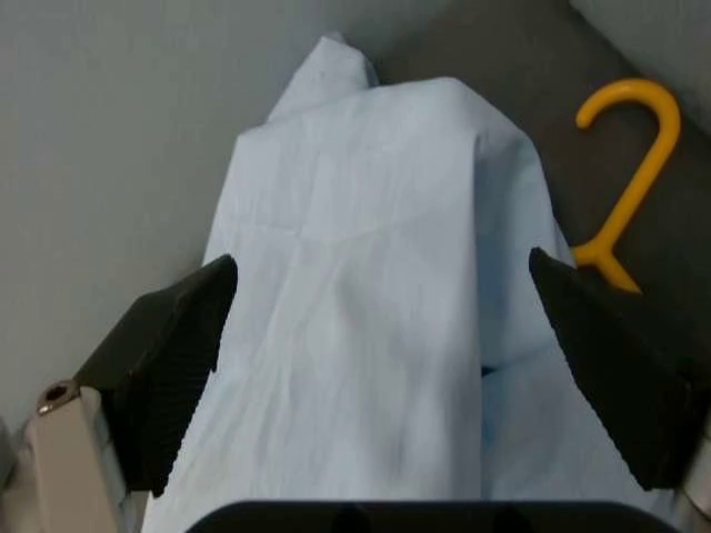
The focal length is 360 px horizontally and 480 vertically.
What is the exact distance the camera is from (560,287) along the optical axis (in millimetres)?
109

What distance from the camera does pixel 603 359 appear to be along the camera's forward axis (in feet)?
0.305

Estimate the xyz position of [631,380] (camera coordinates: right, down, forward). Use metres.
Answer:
(0.066, 0.020, 0.084)

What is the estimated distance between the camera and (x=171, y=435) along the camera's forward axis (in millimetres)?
89

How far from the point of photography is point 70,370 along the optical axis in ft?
2.153

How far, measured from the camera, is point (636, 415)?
0.083 metres

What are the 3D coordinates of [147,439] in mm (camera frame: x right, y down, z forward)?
(-46, 28, 79)

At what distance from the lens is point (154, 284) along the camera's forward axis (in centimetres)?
57.7

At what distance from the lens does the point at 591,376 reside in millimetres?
98

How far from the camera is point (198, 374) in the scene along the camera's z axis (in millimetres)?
102
